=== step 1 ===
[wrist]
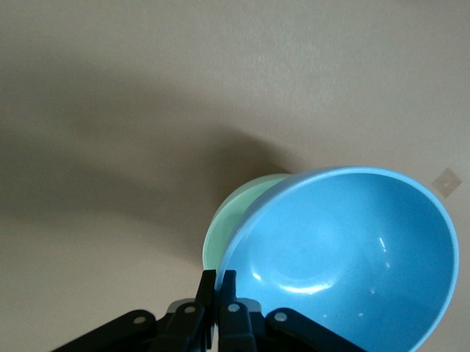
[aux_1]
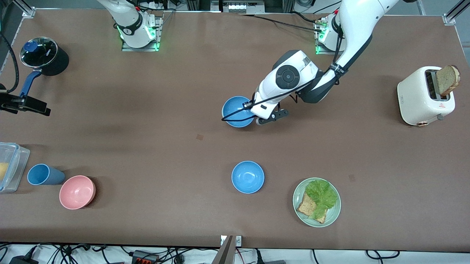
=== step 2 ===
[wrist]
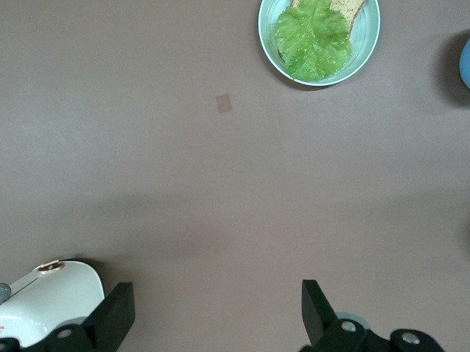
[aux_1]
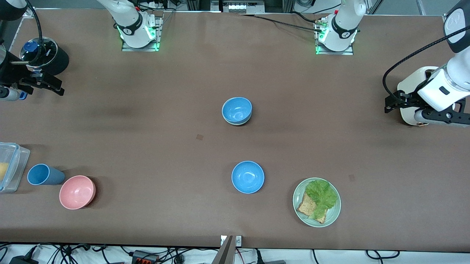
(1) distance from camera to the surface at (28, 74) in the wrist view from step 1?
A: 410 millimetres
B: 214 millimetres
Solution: B
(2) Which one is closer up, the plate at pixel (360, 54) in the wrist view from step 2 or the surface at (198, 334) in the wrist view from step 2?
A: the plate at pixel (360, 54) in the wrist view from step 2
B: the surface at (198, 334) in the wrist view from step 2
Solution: A
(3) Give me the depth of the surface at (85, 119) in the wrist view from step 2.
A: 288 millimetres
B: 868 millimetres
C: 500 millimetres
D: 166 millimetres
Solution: C
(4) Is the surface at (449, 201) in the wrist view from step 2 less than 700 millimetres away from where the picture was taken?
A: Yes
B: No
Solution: A
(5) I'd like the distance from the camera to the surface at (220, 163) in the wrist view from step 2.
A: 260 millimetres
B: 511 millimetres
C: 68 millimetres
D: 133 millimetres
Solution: B
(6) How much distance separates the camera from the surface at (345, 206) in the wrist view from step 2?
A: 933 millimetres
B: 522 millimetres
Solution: B
